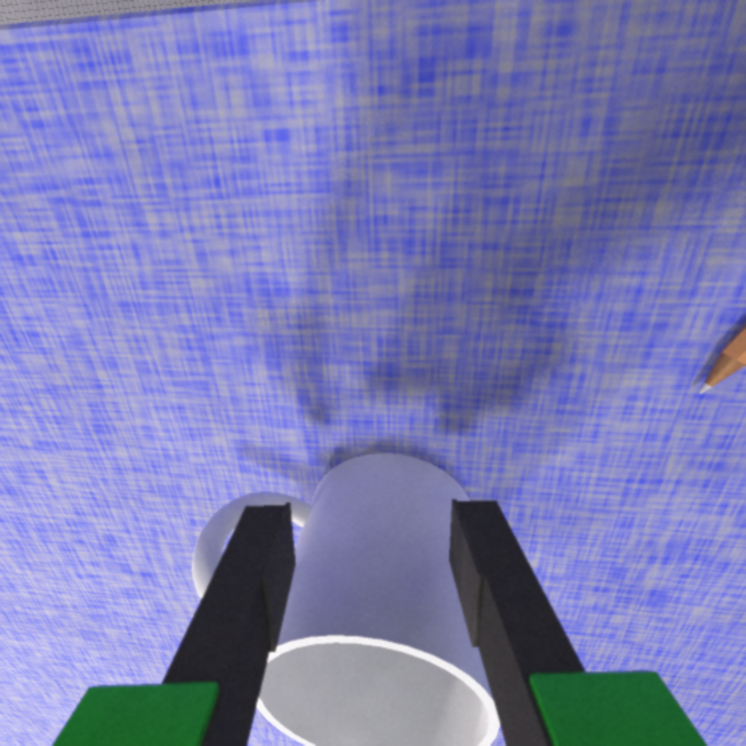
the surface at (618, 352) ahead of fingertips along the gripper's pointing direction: 40 mm
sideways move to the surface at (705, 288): 113 mm right
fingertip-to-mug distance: 20 mm
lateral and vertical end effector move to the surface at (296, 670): 30 mm left / 78 mm down
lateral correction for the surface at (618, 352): 92 mm right
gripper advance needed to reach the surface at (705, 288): 33 mm
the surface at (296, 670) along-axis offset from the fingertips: 15 mm
